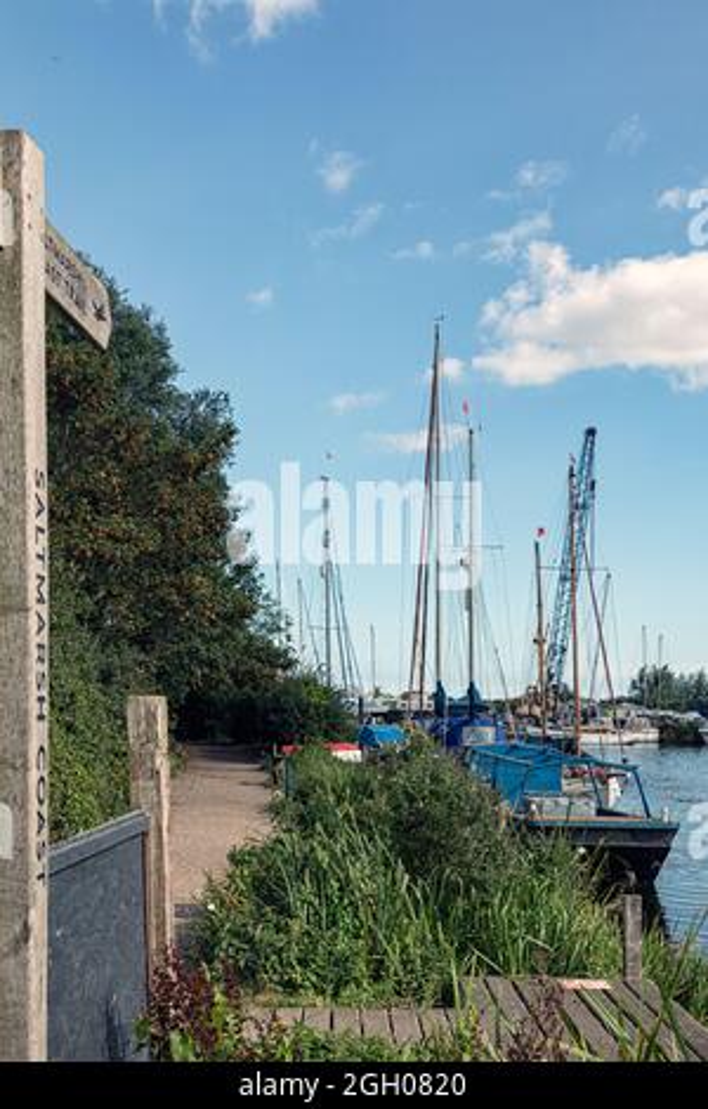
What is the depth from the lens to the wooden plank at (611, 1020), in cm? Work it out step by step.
Edge pixels: (583, 988), (629, 1050)
True size parallel to the image plane ~ 32.9 cm
Size in the image = sqrt((629 - 583)**2 + (1050 - 988)**2) = 77 px
Focal length ~ 1310 px
Depth = focal length * true size / size in the image = 1310 * 32.9 / 77 = 559.7 cm
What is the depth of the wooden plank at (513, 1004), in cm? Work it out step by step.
Edge pixels: (509, 978), (510, 1025)
True size parallel to the image plane ~ 22.0 cm
Size in the image = sqrt((510 - 509)**2 + (1025 - 978)**2) = 47 px
Depth = focal length * true size / size in the image = 1310 * 22.0 / 47 = 613.2 cm
